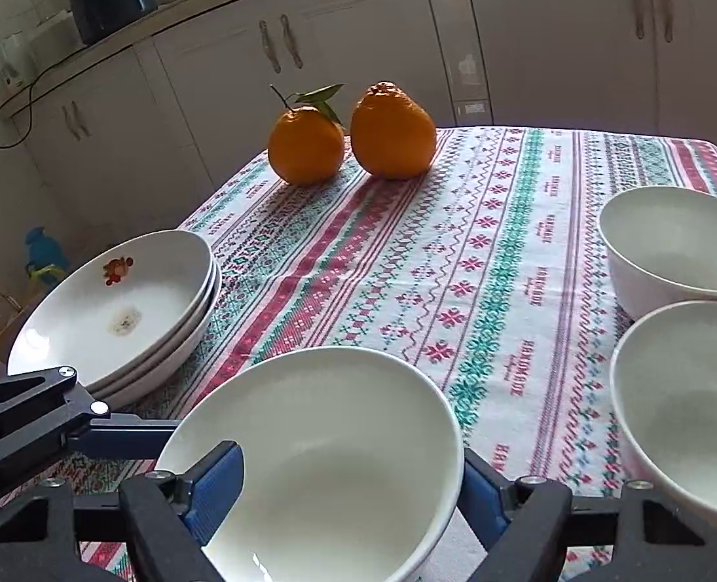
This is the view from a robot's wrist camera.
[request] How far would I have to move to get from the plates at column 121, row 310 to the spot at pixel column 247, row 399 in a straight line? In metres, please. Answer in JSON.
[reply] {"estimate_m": 0.263}
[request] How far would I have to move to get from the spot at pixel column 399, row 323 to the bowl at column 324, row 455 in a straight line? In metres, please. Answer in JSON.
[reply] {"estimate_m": 0.145}
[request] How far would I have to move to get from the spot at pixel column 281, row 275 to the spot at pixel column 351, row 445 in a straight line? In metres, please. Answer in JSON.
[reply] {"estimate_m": 0.224}
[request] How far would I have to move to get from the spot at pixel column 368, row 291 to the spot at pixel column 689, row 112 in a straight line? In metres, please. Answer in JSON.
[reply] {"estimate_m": 0.947}
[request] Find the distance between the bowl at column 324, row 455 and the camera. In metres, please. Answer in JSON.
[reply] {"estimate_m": 0.163}
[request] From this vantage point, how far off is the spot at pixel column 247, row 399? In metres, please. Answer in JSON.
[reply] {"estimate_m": 0.165}
